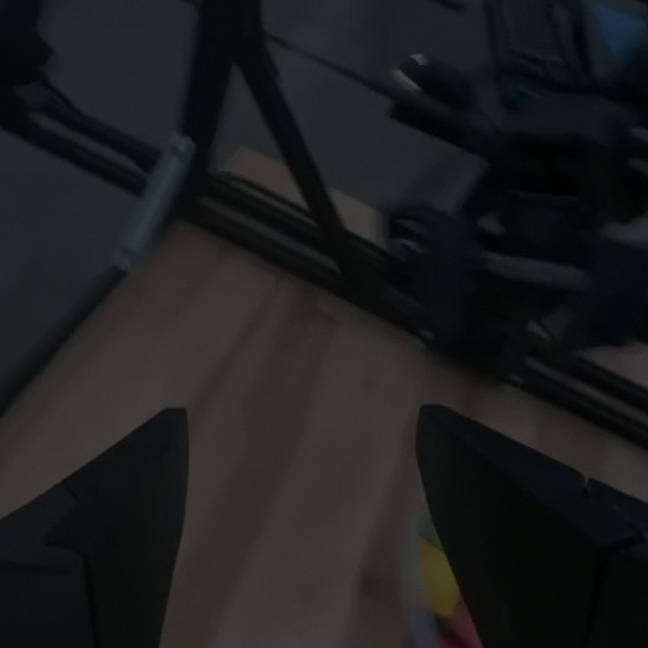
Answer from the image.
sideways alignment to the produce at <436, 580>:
right: 13.2 cm
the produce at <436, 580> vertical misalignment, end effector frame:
down: 28.1 cm
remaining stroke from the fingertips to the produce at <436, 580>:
25.3 cm
